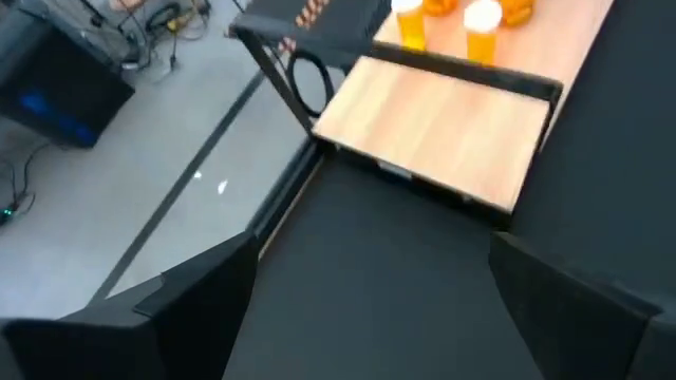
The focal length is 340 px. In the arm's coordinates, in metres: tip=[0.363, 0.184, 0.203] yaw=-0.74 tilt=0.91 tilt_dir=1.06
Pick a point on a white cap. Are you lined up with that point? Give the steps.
White cap: pixel (482, 19)
Spot straight below the gripper: (423, 336)
Offset right in the picture ≈ 0.078 m
Offset up in the picture ≈ 0.205 m
Picture right, in the arm's axes = (cos(yaw), sin(yaw)) = (cos(-0.74), sin(-0.74)) = (0.738, -0.674)
Picture up, in the arm's axes = (-sin(yaw), cos(yaw)) = (0.674, 0.738)
Move = offset right × picture right + offset up × picture up = 0.078 × (0.738, -0.674) + 0.205 × (0.674, 0.738) = (0.196, 0.099) m
New position = tip + move = (0.363, 0.184) + (0.196, 0.099) = (0.559, 0.283) m
Distance to move = √(0.196² + 0.099²) = 0.220 m
Lined up (within 0.02 m)? 0.220 ≥ 0.02, so no
